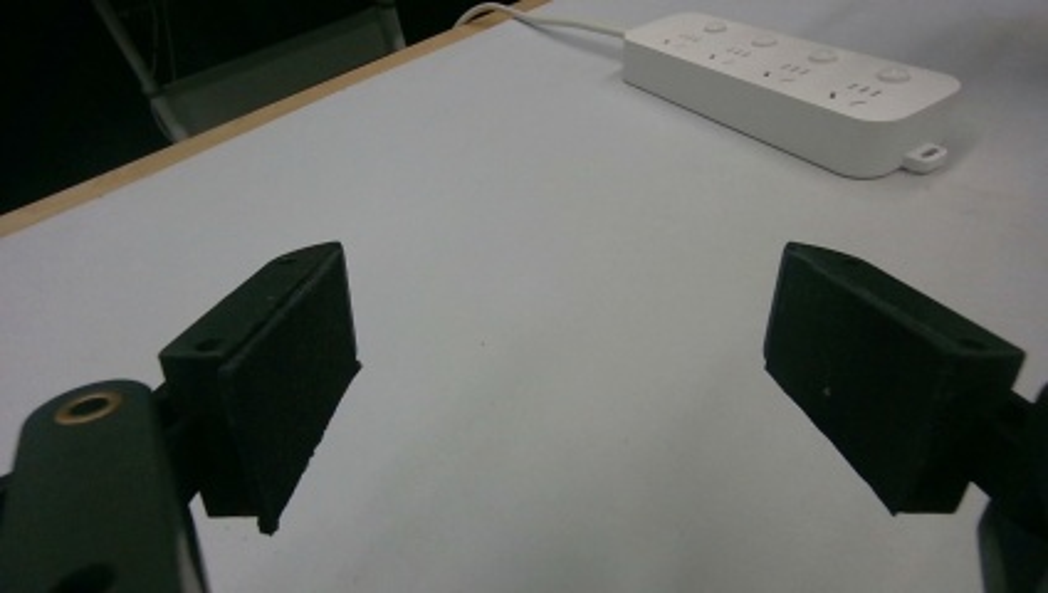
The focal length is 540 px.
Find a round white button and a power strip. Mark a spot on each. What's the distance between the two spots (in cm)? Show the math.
Round white button: pixel (893, 75), depth ~ 27.6 cm
Power strip: pixel (849, 107), depth ~ 26.0 cm
Difference in the image plane ~ 4.0 cm
Depth difference = 27.6 - 26.0 = 1.6 cm
Total distance = sqrt(difference in the image plane**2 + depth difference**2) = sqrt(4.0**2 + 1.6**2) = 4.3 cm
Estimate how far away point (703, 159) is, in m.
0.302
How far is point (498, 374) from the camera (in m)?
0.208
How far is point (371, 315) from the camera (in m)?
0.245
